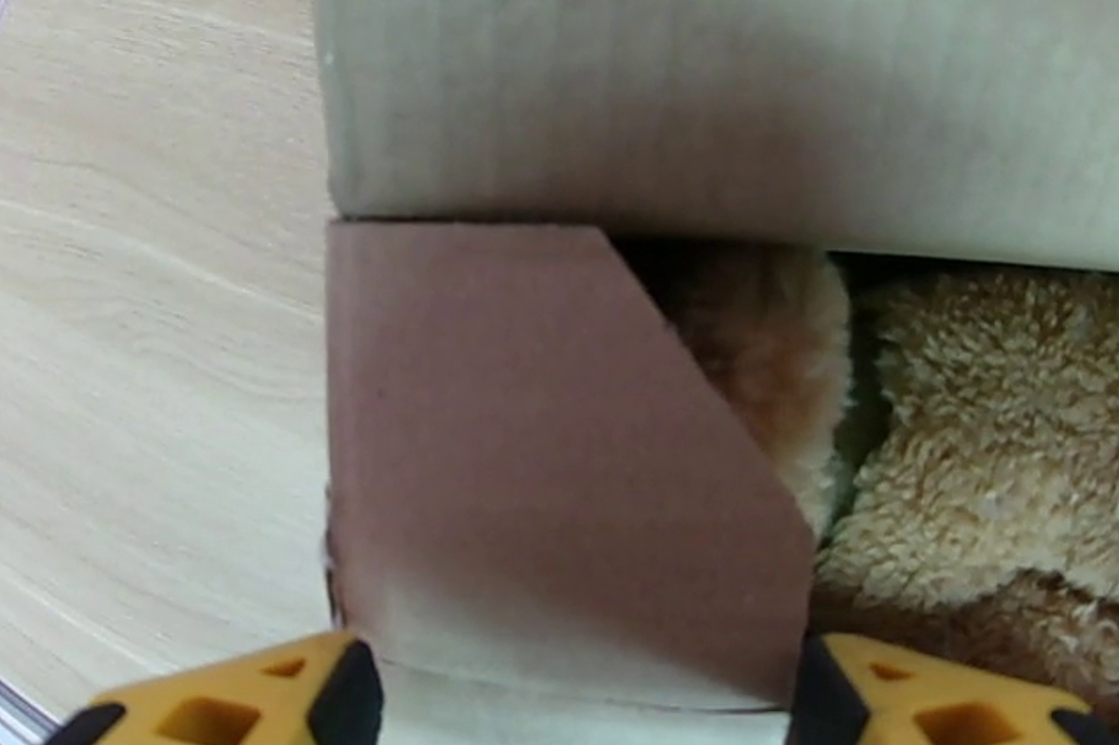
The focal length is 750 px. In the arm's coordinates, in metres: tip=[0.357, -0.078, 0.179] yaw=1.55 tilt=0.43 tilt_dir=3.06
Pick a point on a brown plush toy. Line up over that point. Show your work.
Brown plush toy: at (1009, 497)
Where the gripper would land: (571, 418)
Offset right in the picture ≈ 0.103 m
Offset up in the picture ≈ -0.001 m
Picture right, in the arm's axes = (cos(yaw), sin(yaw)) = (cos(1.55), sin(1.55)) = (0.021, 1.000)
Picture up, in the arm's axes = (-sin(yaw), cos(yaw)) = (-1.000, 0.021)
Move = offset right × picture right + offset up × picture up = 0.103 × (0.021, 1.000) + (-0.001) × (-1.000, 0.021) = (0.003, 0.103) m
Goal = tip + move = (0.357, -0.078) + (0.003, 0.103) = (0.360, 0.025) m
Length of the move = √(0.003² + 0.103²) = 0.103 m
Lined up already (within 0.02 m)? 0.103 ≥ 0.02, so no
